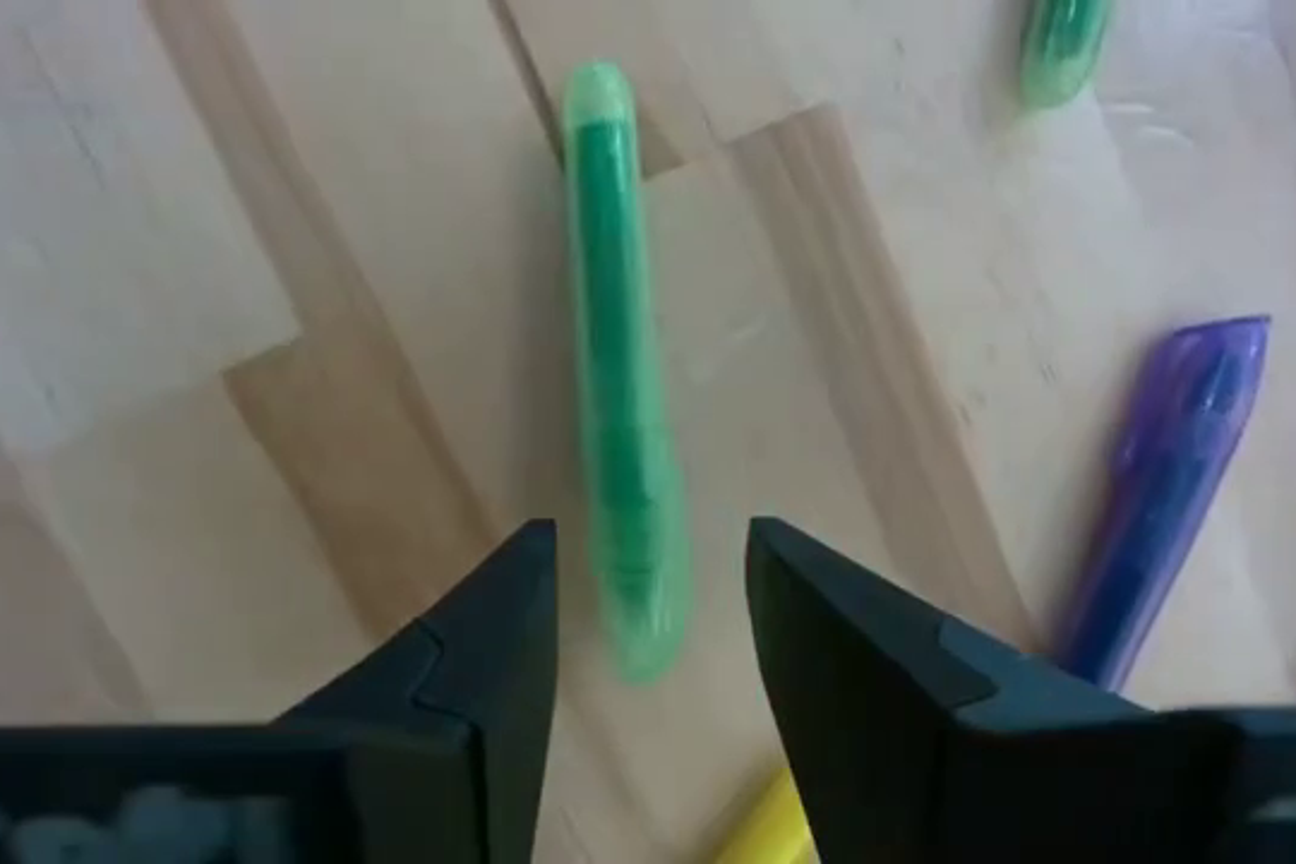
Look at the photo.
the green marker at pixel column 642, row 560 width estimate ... 13 millimetres
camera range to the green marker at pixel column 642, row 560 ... 124 millimetres
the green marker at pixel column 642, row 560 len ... 97 millimetres
